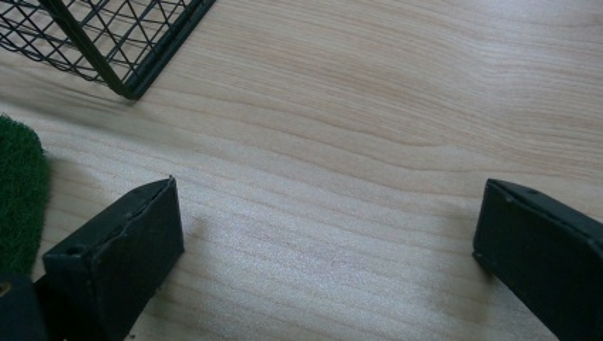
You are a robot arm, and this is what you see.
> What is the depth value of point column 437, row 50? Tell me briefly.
Estimated at 13.5 cm.
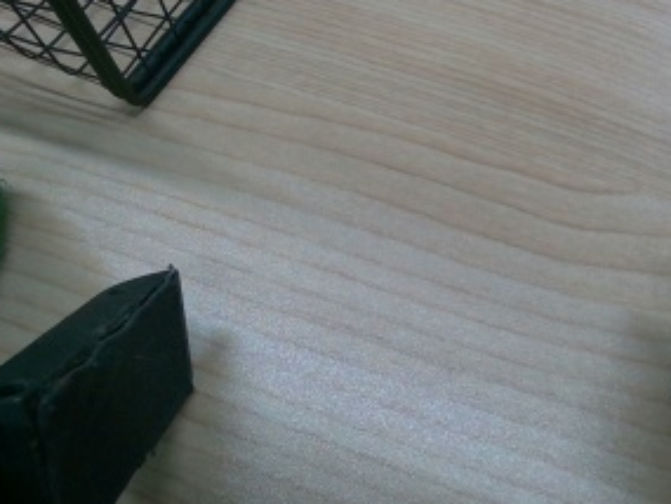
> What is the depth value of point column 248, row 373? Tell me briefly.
Estimated at 10.0 cm.
